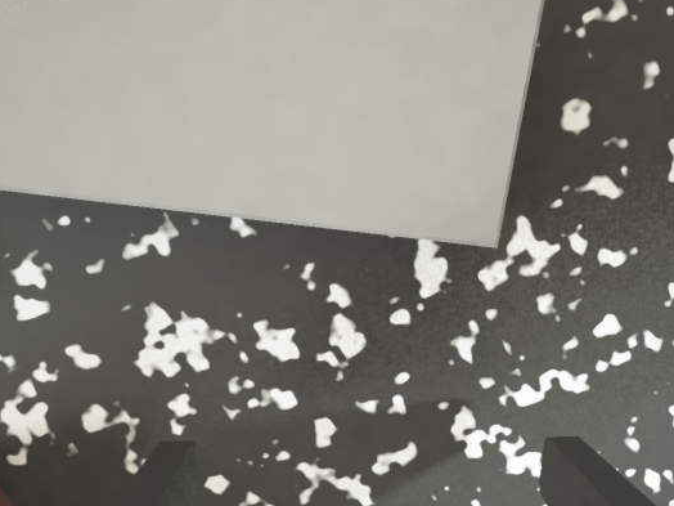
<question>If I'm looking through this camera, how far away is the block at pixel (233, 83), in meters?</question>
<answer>0.086 m</answer>
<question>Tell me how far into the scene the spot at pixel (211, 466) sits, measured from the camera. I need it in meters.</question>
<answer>0.132 m</answer>
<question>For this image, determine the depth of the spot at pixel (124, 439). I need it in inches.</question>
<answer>5.1 in</answer>
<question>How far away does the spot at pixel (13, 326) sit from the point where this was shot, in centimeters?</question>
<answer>12.4 cm</answer>
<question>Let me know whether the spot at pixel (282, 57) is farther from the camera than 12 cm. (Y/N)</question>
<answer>N</answer>
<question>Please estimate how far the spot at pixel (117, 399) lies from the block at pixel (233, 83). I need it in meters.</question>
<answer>0.092 m</answer>
